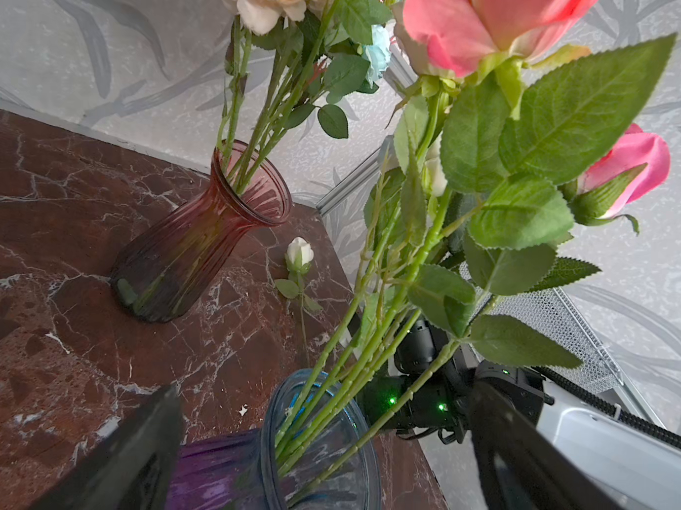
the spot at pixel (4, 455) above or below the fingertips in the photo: Below
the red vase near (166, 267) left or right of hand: Left
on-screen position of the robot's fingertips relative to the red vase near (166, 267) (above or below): Below
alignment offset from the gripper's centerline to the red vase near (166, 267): 17 centimeters to the left and 12 centimeters down
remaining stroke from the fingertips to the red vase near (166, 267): 23 centimeters
